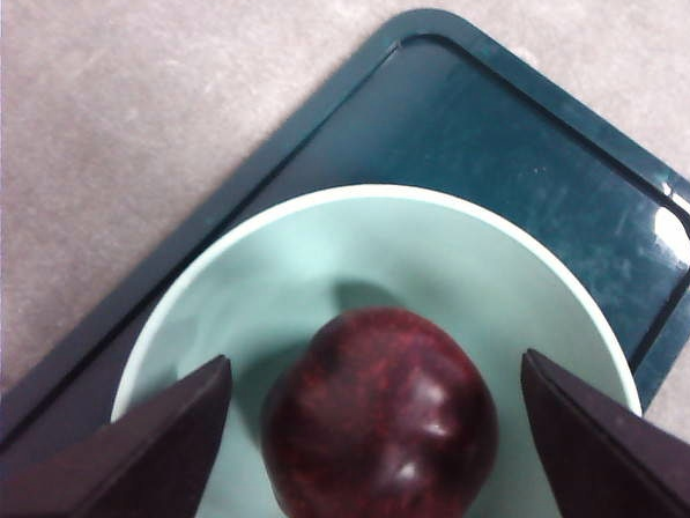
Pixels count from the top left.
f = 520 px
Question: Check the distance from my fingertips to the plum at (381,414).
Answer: 1.0 centimeters

